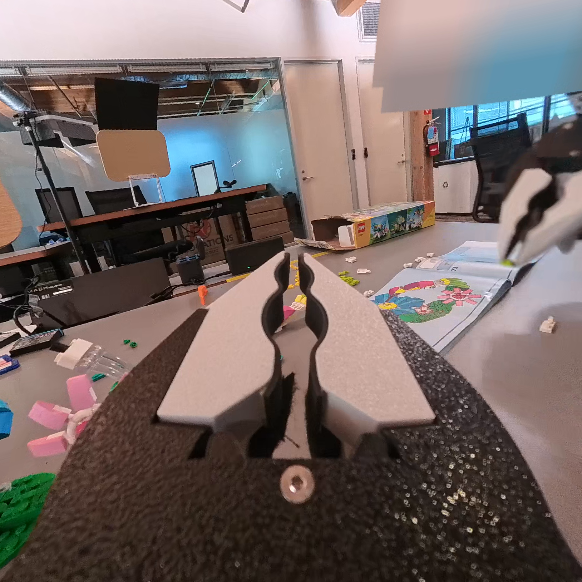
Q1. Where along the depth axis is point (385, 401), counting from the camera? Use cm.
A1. Looks like 6.8 cm.

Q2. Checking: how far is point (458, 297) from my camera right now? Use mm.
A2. Looks like 327 mm.

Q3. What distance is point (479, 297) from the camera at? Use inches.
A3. Point (479, 297) sits about 12.4 in away.

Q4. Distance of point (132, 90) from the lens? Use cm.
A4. About 133.7 cm.

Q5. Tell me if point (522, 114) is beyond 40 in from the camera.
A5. yes

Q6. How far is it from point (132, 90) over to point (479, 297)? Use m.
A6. approx 1.683 m

